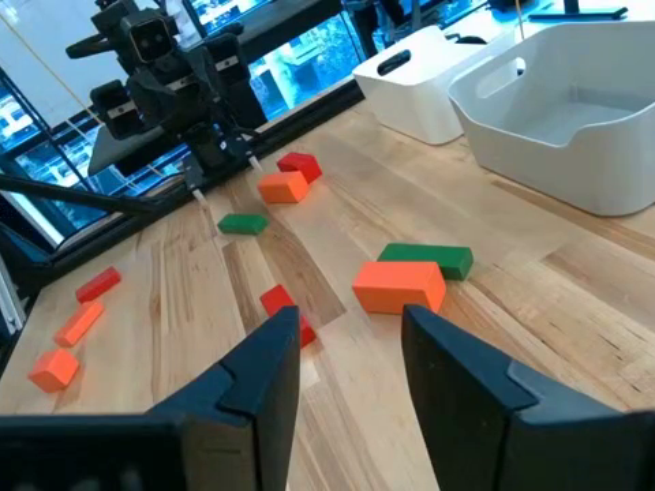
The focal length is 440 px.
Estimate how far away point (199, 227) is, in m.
0.65
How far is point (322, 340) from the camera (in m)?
0.35
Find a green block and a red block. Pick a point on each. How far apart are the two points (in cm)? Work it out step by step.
Green block: pixel (452, 258), depth ≈ 34.0 cm
Red block: pixel (107, 278), depth ≈ 61.5 cm
Gap in the image plane ≈ 39.6 cm
Depth gap = 61.5 − 34.0 = 27.5 cm
Total distance = √(gap in the image plane² + depth gap²) = √(39.6² + 27.5²) = 48.2 cm
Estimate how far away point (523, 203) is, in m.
0.38
